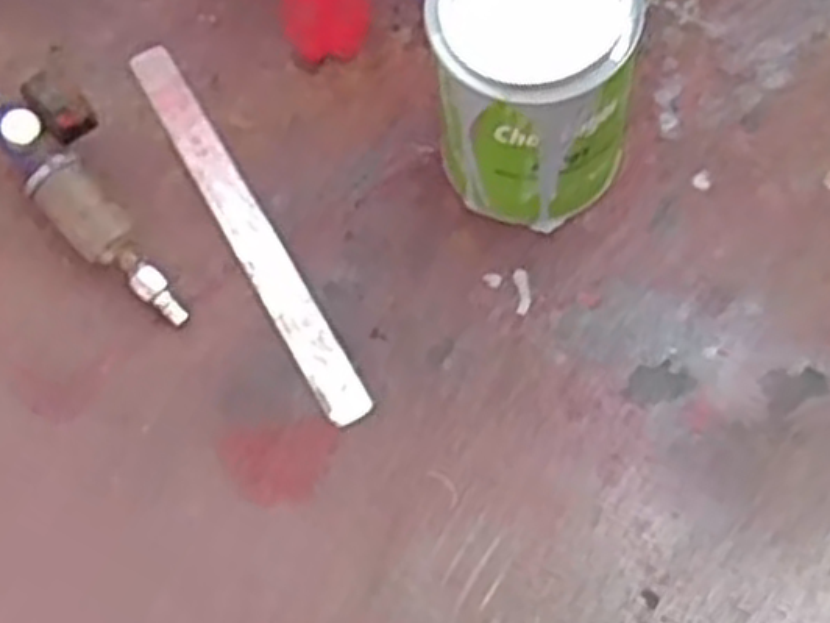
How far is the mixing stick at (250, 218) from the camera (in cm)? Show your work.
Endpoints: (144, 50), (356, 423)
Physical size ≈ 25.9 cm
Size in the image = sqrt((356 - 144)^2 + (423 - 50)^2) = 429 px
Focal length ≈ 1100 px
Distance from the camera = focal length * physical size / size in the image = 1100 * 25.9 / 429 = 66.4 cm
